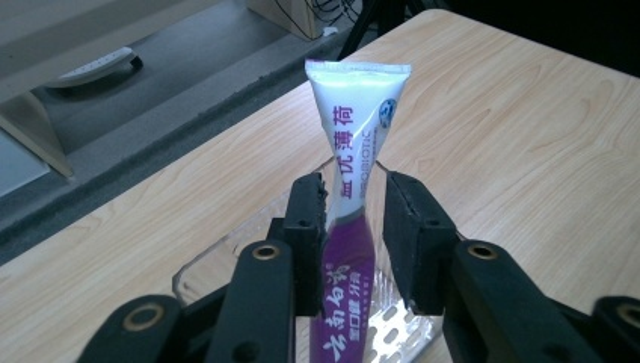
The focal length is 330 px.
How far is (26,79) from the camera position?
100.1 cm

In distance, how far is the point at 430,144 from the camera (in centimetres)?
31.6

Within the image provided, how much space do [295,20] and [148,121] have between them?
0.84 meters

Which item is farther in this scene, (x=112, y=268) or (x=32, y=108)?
(x=32, y=108)

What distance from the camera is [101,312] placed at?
25.5 centimetres

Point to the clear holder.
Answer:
[198,266]

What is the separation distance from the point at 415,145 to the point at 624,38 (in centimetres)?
105.7

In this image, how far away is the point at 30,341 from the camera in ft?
0.81

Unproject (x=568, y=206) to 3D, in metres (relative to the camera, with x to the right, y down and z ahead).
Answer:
(0.199, 0.020, 0.261)

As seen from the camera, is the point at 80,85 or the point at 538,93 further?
the point at 80,85

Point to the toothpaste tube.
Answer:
(356, 114)

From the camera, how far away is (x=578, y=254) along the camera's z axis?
0.778 feet

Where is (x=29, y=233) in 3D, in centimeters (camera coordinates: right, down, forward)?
(-98.1, 17.4, 109.6)

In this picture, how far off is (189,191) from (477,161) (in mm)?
273

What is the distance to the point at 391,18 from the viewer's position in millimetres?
1305

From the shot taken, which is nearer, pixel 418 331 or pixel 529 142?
pixel 418 331

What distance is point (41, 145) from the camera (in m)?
1.15

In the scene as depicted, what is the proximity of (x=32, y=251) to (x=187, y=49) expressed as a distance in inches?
64.05

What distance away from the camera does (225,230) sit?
0.940 ft
